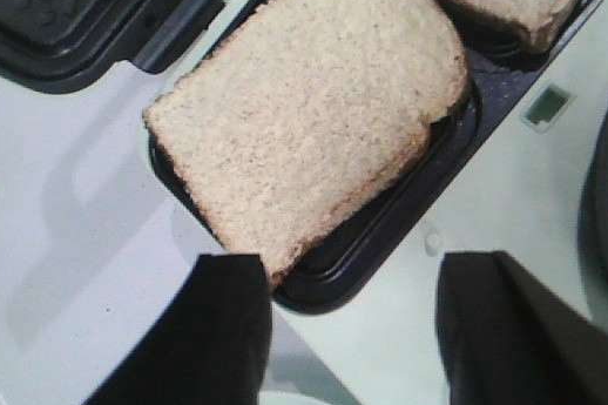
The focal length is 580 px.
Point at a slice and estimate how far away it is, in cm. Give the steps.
Pixel: (308, 113)
Opposite edges: (197, 207), (433, 1)
Size in pixels = √((433 − 197)² + (207 − 1)²) = 313 px
Physical size ≈ 13.6 cm
Distance = focal length × physical size ÷ size in pixels = 580 × 13.6 ÷ 313 = 25.2 cm
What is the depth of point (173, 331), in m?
0.098
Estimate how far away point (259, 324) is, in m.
0.107
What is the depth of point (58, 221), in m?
0.367
